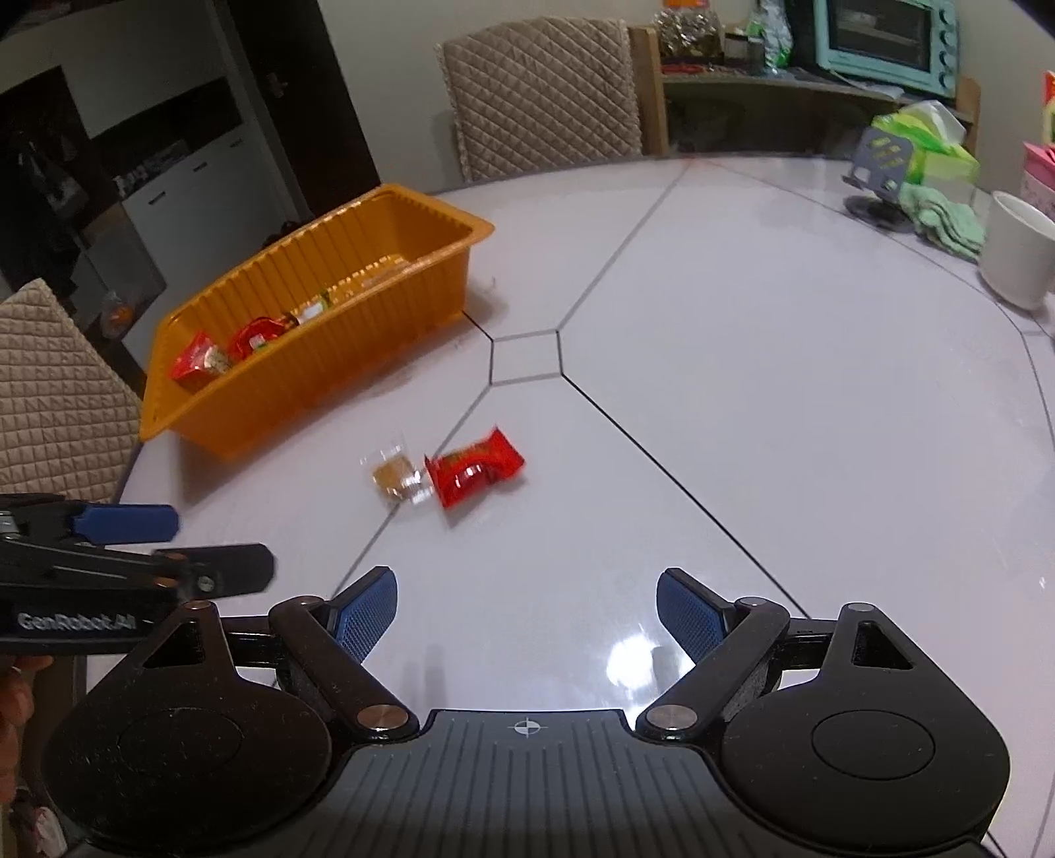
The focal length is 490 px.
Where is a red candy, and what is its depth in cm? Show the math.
Location: (463, 472)
Edges: (433, 484), (515, 450)
Span in pixels = √((515 − 433)² + (484 − 450)²) = 89 px
Real span ≈ 4.4 cm
Distance from the camera = focal length × real span / span in pixels = 490 × 4.4 / 89 = 24.2 cm
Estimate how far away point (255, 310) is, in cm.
40.9
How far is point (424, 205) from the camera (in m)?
0.363
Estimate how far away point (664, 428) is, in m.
0.258
